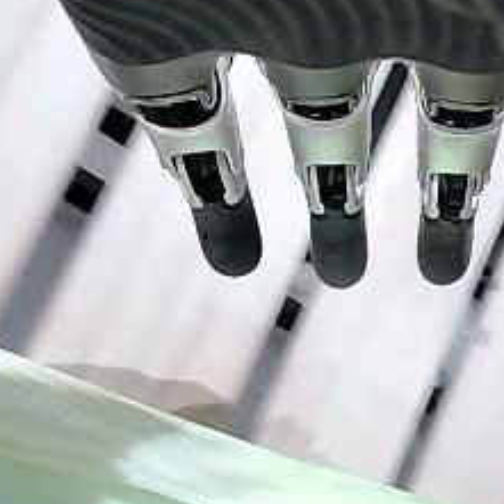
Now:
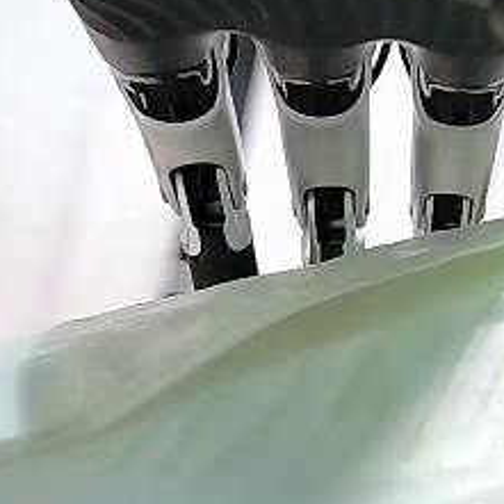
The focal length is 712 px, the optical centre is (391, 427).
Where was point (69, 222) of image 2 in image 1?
out of view
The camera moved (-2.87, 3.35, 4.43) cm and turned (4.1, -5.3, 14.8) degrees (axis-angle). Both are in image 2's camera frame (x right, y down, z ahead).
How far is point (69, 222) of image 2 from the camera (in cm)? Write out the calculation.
In image 1: out of view, so can't triangulate
Depth by eye ≈ 16.4 cm
